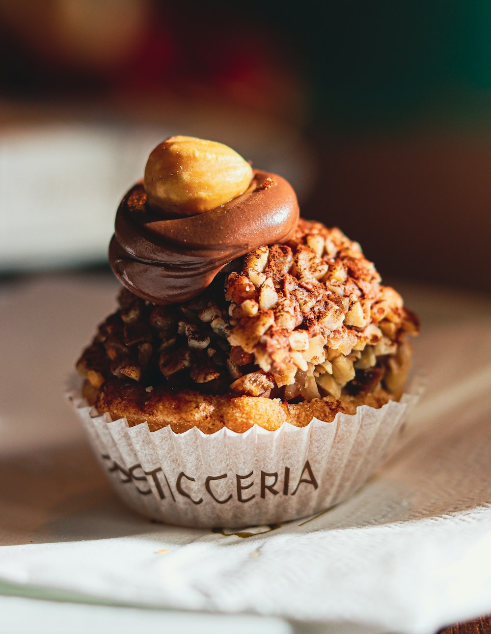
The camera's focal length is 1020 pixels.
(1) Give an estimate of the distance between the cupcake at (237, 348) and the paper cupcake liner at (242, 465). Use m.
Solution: 0.015m.
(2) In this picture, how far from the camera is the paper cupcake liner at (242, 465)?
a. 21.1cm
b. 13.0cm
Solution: b
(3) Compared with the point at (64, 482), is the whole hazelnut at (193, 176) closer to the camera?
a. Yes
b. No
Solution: a
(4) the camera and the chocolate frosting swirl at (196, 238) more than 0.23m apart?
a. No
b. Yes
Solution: a
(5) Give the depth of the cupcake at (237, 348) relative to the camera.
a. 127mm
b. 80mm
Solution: a
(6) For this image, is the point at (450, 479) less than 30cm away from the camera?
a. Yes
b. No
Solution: a
